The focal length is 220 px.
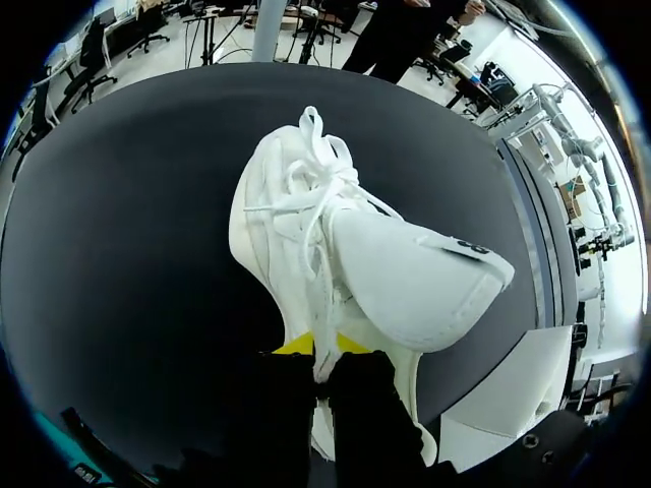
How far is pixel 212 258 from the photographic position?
0.194 metres

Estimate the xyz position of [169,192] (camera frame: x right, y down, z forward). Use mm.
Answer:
(-177, -65, 195)

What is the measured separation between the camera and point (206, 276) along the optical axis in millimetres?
188

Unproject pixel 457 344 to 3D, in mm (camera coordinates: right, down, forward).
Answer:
(198, 140, 251)

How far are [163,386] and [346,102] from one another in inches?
19.29

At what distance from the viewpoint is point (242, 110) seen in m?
0.253

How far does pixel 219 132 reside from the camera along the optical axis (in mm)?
233

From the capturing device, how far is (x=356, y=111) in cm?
31.8

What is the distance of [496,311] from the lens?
0.298 m

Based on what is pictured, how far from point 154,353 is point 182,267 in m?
0.098

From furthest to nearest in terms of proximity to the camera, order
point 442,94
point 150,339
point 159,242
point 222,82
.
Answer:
point 442,94
point 222,82
point 159,242
point 150,339

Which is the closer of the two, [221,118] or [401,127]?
[221,118]

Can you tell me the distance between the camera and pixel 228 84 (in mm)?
262

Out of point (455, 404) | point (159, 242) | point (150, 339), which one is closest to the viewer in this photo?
point (150, 339)

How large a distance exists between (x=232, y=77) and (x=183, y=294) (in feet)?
1.207

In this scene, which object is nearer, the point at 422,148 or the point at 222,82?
the point at 222,82

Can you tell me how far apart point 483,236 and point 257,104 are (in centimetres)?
46.4

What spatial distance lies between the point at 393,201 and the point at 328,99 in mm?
218

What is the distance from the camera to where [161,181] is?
194 millimetres

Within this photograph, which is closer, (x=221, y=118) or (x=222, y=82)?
(x=221, y=118)

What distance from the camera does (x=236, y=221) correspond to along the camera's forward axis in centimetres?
15.4

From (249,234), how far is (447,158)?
420 mm

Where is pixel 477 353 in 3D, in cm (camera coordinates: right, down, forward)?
(25.8, 17.4, 25.9)
